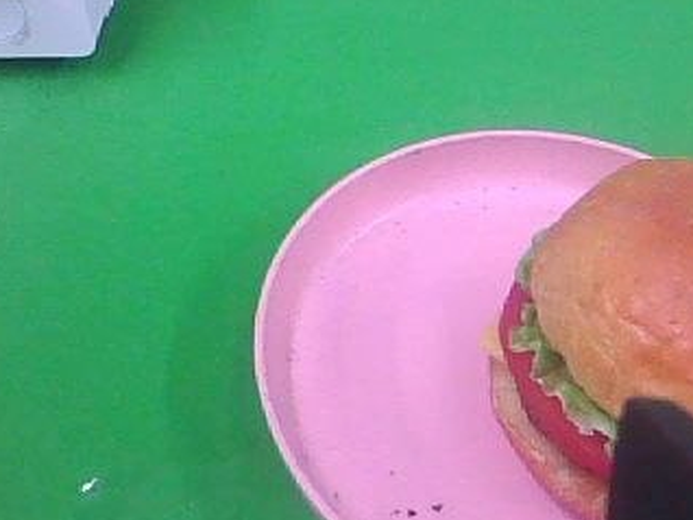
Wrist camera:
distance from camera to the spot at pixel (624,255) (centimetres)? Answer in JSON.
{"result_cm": 32.8}

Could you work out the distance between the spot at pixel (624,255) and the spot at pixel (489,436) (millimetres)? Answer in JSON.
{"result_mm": 100}

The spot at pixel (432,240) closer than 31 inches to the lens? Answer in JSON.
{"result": true}

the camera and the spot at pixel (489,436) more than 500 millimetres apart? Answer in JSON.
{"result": false}

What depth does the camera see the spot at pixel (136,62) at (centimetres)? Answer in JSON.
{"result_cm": 53.4}

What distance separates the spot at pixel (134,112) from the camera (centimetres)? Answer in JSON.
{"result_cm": 51.2}

